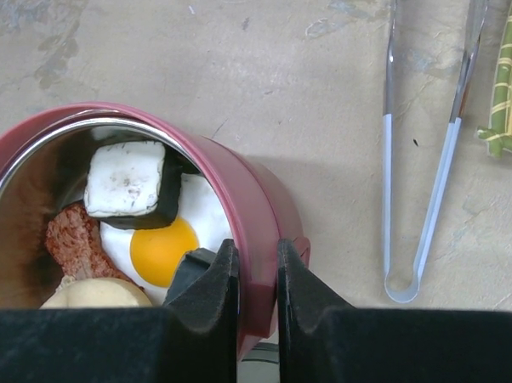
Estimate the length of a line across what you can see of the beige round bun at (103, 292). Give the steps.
Physical size ≈ 4.1 cm
Edges: (54, 293), (143, 292)
Apparent size = sqrt((143 - 54)^2 + (293 - 292)^2) = 89 px
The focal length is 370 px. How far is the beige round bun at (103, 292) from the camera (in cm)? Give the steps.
Depth = focal length * physical size / apparent size = 370 * 4.1 / 89 = 17.0 cm
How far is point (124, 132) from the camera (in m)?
0.18
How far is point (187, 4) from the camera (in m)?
0.32
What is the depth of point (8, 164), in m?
0.18
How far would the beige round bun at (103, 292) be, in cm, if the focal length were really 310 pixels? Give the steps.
Depth = focal length * physical size / apparent size = 310 * 4.1 / 89 = 14.3 cm
